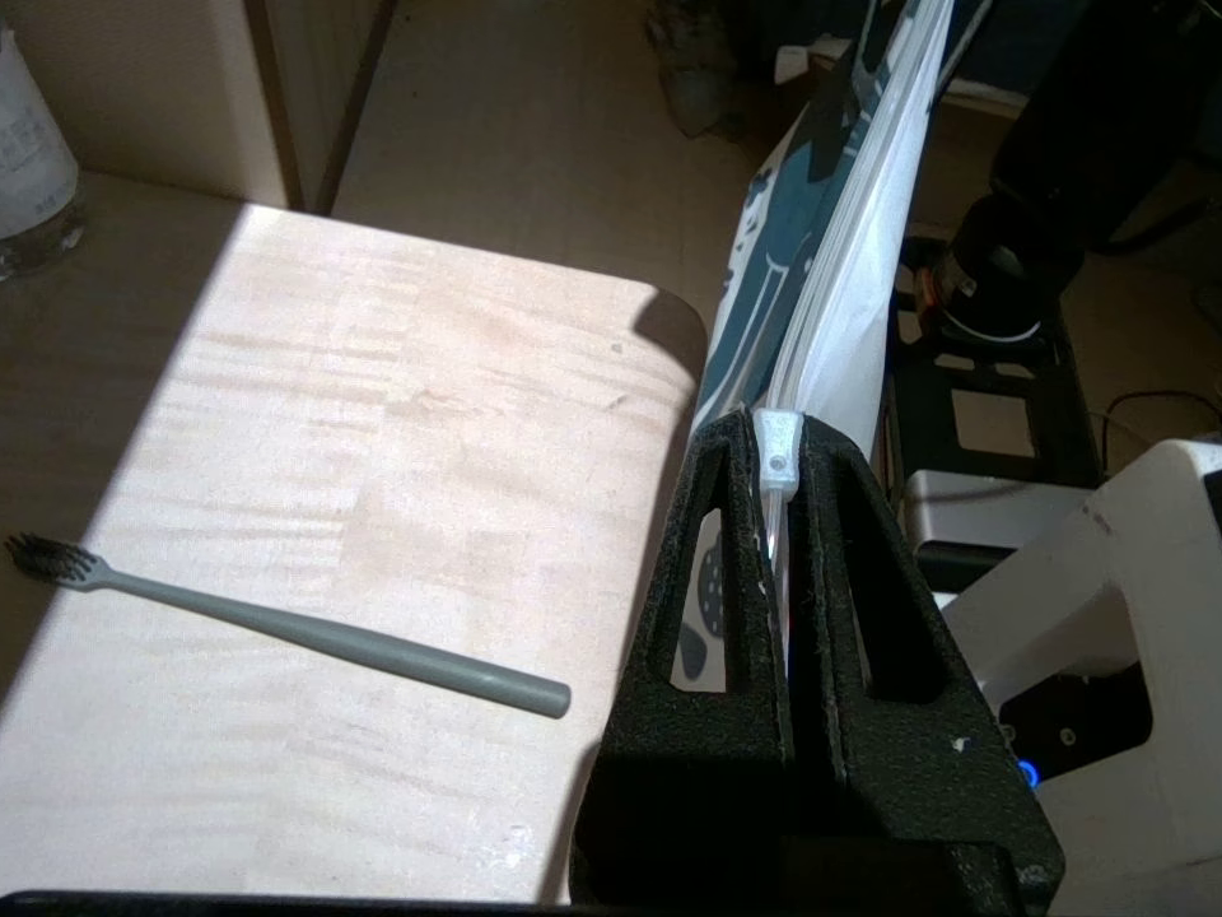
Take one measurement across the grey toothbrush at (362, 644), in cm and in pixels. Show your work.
True span: about 18.0 cm
Opposite edges: (6, 549), (571, 700)
Apparent span = sqrt((571 - 6)^2 + (700 - 549)^2) = 585 px
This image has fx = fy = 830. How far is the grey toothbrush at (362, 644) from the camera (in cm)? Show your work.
Depth = focal length * true span / apparent span = 830 * 18.0 / 585 = 25.5 cm
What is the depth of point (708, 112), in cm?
161.9
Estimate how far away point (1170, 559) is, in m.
0.29
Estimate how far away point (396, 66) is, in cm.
151.3
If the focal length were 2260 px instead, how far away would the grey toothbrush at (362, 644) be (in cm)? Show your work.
Depth = focal length * true span / apparent span = 2260 * 18.0 / 585 = 69.5 cm
